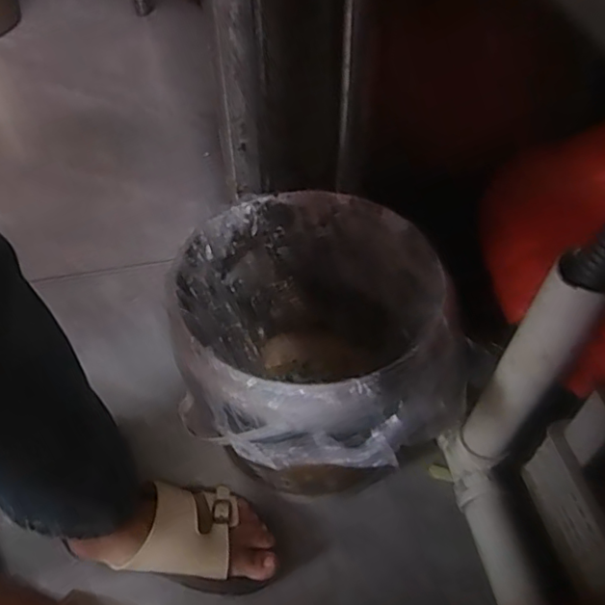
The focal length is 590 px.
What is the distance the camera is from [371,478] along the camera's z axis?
64.4cm

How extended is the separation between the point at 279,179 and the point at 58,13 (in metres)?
1.42

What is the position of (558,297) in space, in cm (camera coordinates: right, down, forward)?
(19.4, -0.4, 45.2)

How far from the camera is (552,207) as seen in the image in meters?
0.60

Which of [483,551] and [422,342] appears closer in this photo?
[422,342]

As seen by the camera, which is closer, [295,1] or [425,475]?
[295,1]

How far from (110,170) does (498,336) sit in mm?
860

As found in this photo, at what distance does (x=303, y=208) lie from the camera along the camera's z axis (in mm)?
651

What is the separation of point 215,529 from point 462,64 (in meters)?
0.57

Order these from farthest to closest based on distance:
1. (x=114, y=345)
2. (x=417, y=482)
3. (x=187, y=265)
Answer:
(x=114, y=345) → (x=417, y=482) → (x=187, y=265)

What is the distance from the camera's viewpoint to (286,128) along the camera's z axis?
65.2 centimetres

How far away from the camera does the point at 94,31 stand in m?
1.67

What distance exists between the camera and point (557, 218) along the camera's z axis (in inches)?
23.31

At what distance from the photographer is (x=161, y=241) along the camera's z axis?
0.97 metres

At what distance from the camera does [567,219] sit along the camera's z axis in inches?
23.03

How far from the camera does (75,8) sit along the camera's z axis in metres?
1.73

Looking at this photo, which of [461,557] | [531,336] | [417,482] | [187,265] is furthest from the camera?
[417,482]

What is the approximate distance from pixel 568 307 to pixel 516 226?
0.590 feet

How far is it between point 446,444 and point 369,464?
0.770 ft

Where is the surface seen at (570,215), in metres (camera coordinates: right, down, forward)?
(0.263, -0.085, 0.587)

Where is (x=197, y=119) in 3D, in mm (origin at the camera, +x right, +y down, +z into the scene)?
(-213, -371, 1200)

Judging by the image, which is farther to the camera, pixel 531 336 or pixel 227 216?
pixel 227 216

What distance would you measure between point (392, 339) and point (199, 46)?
3.955 ft
